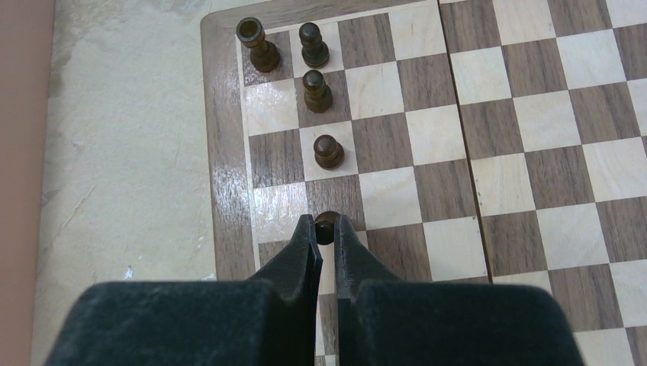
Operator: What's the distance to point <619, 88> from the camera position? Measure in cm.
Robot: 17.4 cm
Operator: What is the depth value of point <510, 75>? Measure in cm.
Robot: 18.0 cm
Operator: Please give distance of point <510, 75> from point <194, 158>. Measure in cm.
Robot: 19.6 cm
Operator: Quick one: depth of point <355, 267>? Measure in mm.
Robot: 86 mm
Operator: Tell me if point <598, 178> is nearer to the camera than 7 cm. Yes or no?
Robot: no
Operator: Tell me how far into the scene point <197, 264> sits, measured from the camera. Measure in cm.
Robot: 20.9 cm
